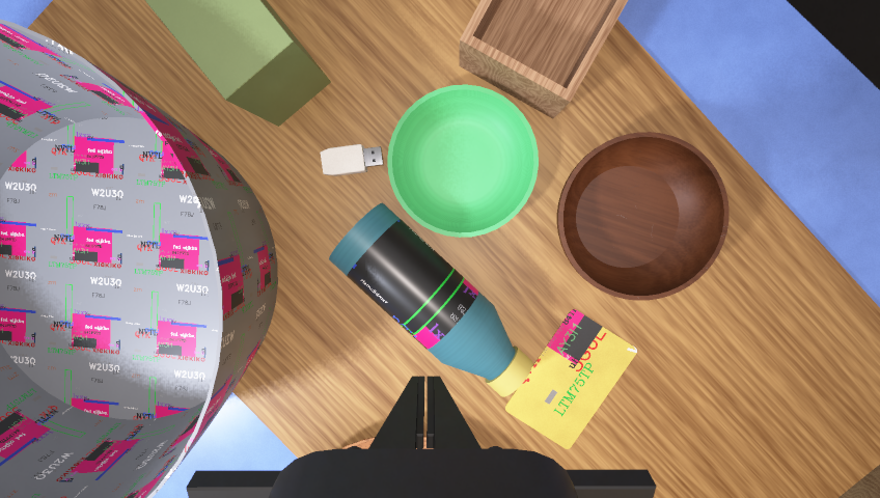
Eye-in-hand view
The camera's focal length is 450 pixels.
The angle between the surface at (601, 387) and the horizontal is 0 degrees.
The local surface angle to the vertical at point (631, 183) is 90 degrees.
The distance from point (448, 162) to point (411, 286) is 9 cm.
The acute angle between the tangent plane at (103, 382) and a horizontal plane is 0 degrees.
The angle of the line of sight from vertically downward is 5 degrees.
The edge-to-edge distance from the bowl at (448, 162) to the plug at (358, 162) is 1 cm.
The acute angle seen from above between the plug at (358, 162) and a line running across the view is 7 degrees.
